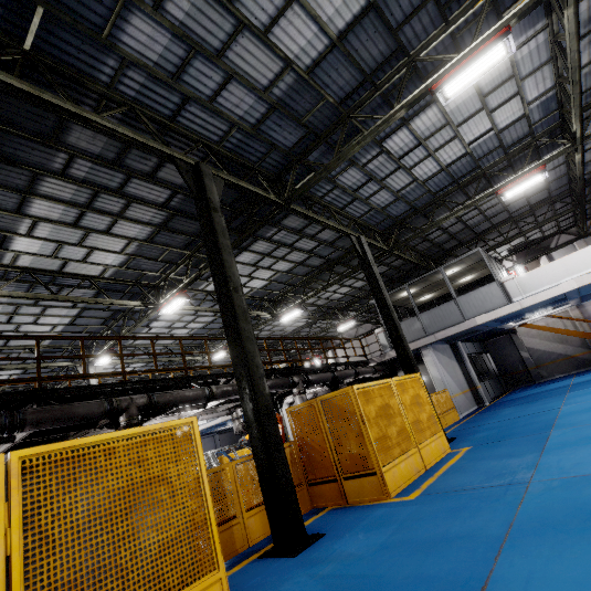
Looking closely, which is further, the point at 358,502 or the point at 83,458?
the point at 358,502

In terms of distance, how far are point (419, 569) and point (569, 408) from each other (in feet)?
33.7

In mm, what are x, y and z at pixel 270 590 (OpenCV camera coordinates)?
(-323, 3710, 4378)

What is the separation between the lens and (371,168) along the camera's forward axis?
40.8ft

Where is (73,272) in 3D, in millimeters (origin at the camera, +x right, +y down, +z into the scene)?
(-8202, -845, 12806)

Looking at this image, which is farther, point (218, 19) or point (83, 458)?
point (218, 19)

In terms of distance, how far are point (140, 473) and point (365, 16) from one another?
917 cm

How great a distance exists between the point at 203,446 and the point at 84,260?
32050 millimetres

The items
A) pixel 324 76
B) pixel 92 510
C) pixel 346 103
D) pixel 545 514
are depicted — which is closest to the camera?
pixel 92 510

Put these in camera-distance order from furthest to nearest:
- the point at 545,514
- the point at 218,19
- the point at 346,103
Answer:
the point at 346,103
the point at 218,19
the point at 545,514

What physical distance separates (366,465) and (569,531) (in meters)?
3.96

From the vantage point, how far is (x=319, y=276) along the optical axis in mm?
20226

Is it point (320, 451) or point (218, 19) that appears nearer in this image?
point (218, 19)

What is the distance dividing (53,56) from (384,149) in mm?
8997

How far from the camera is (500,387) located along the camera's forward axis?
25206 millimetres

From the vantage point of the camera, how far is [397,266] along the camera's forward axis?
22455mm

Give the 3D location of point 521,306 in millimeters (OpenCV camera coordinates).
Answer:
(10011, 507, 15975)

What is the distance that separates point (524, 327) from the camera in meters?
26.2

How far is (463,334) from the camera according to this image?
20160mm

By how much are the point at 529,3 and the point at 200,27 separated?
652 centimetres

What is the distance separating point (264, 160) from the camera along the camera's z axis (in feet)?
34.6

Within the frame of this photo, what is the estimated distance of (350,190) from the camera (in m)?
13.3

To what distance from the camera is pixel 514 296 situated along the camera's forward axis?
16170 millimetres
